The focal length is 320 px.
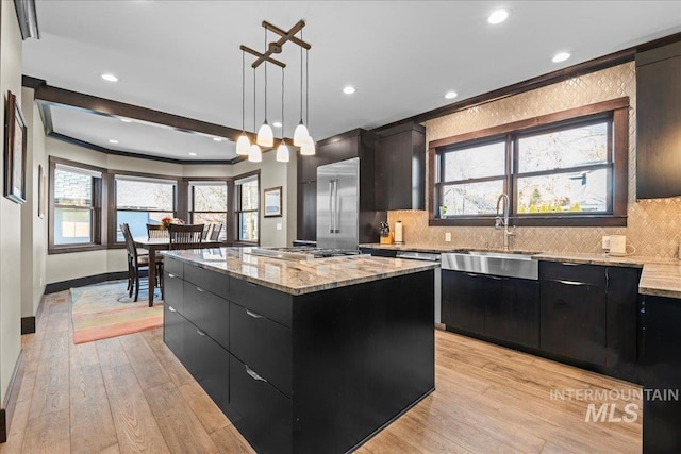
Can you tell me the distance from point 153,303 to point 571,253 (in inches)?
205

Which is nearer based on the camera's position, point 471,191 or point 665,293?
point 665,293

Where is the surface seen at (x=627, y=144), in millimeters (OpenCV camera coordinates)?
(2523, -730, 2781)

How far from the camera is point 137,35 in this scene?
251 cm

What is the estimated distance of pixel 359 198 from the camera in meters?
4.59

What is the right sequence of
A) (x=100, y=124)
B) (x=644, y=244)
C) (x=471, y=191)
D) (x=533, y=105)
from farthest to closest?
(x=100, y=124), (x=471, y=191), (x=533, y=105), (x=644, y=244)

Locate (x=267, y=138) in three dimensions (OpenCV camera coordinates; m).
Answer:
(-0.57, -0.69, 2.46)

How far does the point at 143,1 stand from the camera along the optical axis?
6.98 feet

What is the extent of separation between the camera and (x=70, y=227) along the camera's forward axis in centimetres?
570

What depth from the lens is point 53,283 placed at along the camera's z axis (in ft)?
17.0

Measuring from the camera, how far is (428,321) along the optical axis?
7.00 ft

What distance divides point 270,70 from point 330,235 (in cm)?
259

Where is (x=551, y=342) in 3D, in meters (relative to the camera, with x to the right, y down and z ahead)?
(1.79, 0.98, 2.68)

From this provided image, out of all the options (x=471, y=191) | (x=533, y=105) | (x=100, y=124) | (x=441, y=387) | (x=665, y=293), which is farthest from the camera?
(x=100, y=124)

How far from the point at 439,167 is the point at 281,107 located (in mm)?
2237

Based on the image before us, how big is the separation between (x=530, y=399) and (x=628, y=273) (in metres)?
1.18

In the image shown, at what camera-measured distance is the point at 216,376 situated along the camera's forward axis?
2.01 meters

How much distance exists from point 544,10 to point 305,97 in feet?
7.74

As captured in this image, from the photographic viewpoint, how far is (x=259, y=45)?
2.65 metres

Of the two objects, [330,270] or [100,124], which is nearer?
[330,270]

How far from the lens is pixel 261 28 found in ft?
7.96

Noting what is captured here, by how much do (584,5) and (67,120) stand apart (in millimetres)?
6127

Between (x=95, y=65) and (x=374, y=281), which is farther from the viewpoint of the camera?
(x=95, y=65)
